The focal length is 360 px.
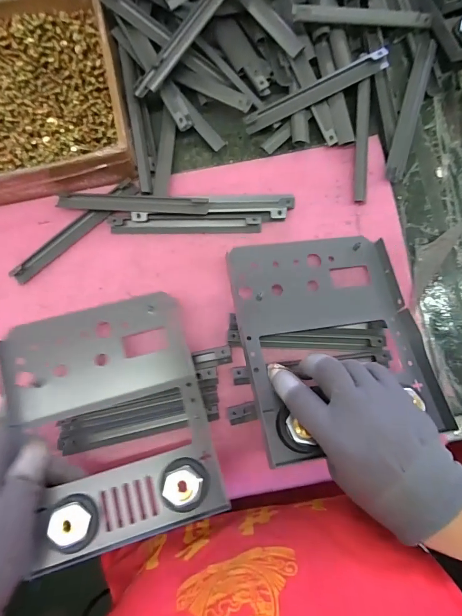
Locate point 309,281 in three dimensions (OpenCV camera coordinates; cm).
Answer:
(7.3, -2.5, 33.6)

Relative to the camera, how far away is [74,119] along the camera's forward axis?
0.358 metres

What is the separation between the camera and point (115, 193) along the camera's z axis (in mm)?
362

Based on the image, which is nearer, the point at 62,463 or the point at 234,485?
the point at 62,463

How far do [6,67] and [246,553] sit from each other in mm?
472

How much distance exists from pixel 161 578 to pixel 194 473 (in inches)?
2.78

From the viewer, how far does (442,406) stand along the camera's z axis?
0.962 feet

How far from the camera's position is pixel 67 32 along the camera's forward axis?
0.359 meters

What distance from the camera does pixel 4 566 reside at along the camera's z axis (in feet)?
0.801

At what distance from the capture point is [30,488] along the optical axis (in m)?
0.268

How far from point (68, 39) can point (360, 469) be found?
46.3cm

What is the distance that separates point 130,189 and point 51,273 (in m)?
0.114

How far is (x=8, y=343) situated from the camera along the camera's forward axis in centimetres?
30.2

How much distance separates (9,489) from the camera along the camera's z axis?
258mm

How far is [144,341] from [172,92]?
24.0cm

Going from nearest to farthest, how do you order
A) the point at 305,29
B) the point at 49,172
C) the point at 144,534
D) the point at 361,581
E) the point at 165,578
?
the point at 361,581 → the point at 165,578 → the point at 144,534 → the point at 49,172 → the point at 305,29

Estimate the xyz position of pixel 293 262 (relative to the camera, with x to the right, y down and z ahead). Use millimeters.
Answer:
(58, -43, 339)

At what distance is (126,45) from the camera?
351 mm

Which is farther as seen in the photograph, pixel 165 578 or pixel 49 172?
pixel 49 172

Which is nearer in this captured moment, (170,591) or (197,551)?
(170,591)

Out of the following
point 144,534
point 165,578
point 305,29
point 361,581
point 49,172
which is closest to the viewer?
point 361,581

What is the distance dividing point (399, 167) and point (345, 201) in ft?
0.198

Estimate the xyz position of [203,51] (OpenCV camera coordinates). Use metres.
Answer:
(-0.027, -0.255, 0.361)
